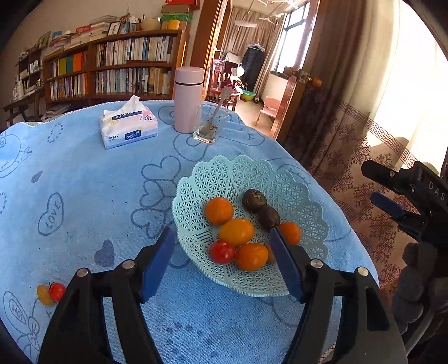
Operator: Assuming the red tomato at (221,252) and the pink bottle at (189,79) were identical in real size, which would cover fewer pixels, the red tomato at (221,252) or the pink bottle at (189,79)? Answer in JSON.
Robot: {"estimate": "the pink bottle"}
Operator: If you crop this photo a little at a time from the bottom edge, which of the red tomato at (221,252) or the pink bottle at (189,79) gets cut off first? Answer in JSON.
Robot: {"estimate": "the red tomato"}
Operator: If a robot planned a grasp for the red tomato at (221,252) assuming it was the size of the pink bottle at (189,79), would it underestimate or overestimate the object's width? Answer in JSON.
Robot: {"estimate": "overestimate"}
